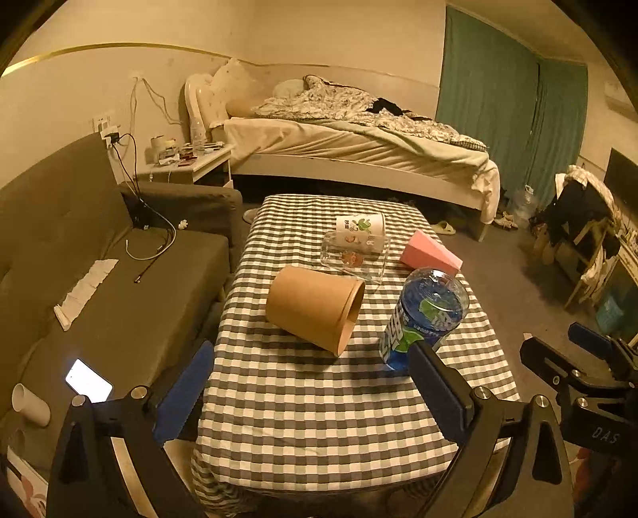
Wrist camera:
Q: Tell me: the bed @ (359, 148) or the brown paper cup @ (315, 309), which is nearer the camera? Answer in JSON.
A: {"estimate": "brown paper cup"}
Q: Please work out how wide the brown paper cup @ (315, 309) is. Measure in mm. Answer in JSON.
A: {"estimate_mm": 73}
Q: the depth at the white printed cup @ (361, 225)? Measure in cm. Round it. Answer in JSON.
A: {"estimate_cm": 39}
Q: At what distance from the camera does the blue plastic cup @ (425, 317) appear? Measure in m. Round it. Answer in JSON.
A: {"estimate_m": 0.20}
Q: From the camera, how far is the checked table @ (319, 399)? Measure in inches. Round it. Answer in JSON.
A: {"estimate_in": 9}
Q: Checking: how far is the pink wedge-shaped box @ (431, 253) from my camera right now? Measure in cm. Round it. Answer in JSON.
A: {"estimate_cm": 36}
